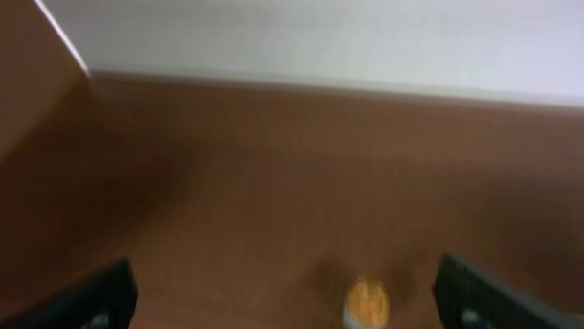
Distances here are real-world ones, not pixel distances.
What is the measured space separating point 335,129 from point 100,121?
0.403 meters

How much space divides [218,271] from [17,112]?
0.458m

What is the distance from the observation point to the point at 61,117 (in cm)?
54.3

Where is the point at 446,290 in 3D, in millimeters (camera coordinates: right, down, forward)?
(45, 36, 90)

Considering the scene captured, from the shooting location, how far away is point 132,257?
1.262 ft

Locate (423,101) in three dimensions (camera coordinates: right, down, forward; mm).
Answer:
(215, -103, 509)

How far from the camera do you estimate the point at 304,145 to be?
47.1 centimetres

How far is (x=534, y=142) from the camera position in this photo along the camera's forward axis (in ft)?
1.469

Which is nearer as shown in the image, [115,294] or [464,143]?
[115,294]

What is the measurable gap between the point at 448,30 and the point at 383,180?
238 millimetres

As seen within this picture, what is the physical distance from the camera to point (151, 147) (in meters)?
0.489

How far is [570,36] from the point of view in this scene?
0.422 metres

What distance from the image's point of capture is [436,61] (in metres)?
0.490

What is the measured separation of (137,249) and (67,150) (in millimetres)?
239

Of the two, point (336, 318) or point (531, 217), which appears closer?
point (336, 318)

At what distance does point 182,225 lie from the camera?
406 millimetres

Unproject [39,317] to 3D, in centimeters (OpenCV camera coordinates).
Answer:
(-5.0, 3.0, 6.0)

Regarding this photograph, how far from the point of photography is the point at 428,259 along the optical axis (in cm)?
36.1

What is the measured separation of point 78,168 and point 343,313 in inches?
17.27

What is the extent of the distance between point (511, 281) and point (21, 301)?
563 millimetres

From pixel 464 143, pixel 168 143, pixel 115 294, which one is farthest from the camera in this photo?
pixel 168 143

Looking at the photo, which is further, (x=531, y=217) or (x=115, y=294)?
(x=531, y=217)

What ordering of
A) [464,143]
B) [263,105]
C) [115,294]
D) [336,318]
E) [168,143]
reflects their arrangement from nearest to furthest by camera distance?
[115,294]
[336,318]
[464,143]
[168,143]
[263,105]
